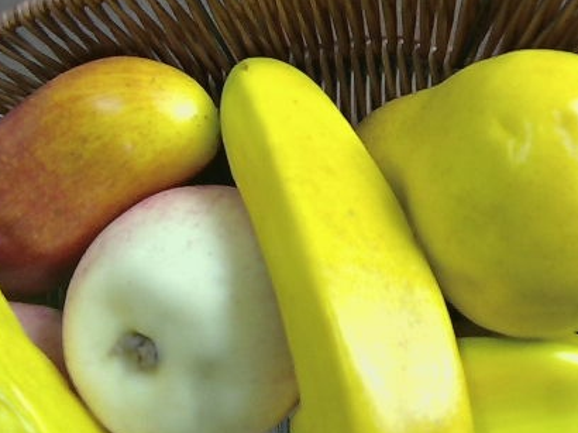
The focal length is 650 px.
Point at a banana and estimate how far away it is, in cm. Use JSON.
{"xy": [384, 409], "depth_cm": 14.2}
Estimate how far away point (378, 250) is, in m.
0.160
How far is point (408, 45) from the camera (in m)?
0.228
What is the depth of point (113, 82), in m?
0.211
